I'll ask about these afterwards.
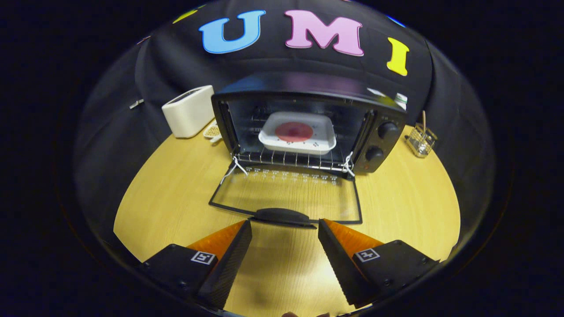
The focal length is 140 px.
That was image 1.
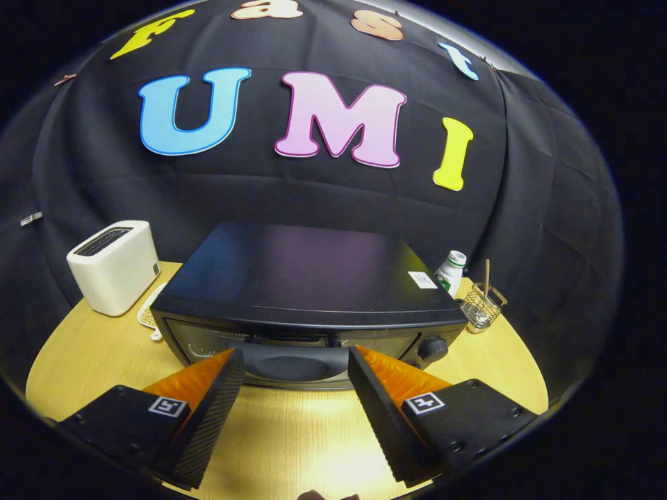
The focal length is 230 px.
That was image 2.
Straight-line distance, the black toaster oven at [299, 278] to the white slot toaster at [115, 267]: 36.0 centimeters.
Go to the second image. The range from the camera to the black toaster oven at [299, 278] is 22.8 centimeters.
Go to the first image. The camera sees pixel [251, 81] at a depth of 22.4 centimeters.
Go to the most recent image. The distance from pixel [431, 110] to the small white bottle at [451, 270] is 60.8 centimeters.
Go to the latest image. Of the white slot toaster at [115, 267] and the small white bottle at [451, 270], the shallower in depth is the white slot toaster.
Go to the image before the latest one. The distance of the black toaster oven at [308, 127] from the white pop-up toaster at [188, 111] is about 36.5 centimeters.
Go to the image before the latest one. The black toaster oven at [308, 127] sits 28.6 centimeters from the camera.
